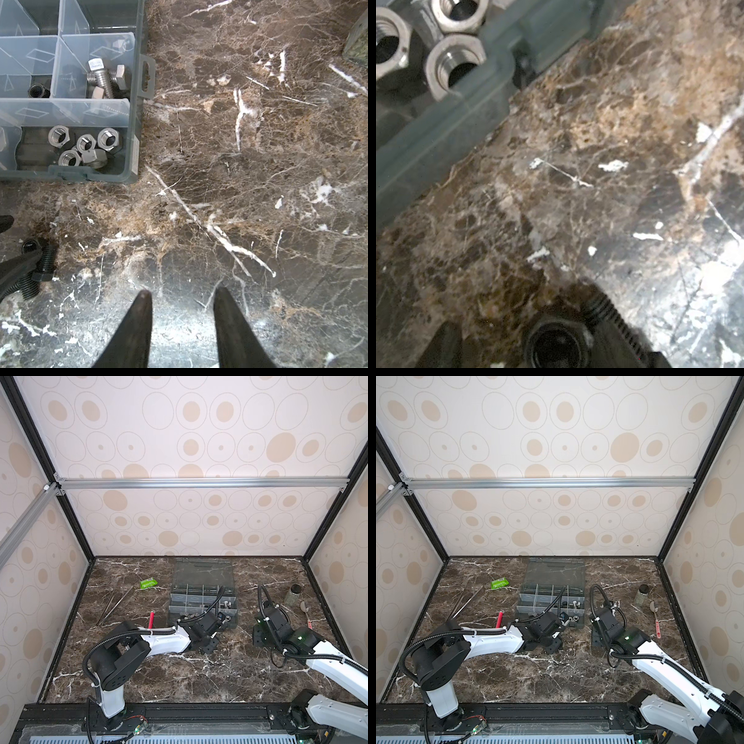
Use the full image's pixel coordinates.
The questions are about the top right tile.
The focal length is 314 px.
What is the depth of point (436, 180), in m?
0.114
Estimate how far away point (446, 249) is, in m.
0.117
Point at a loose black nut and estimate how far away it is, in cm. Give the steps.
Location: (556, 354)
Edge pixels: (526, 336), (586, 367)
Size in pixels = sqrt((586 - 526)**2 + (367 - 336)**2) = 68 px
True size ~ 2.1 cm
Distance = focal length * true size / size in pixels = 314 * 2.1 / 68 = 9.7 cm
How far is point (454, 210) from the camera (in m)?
0.118
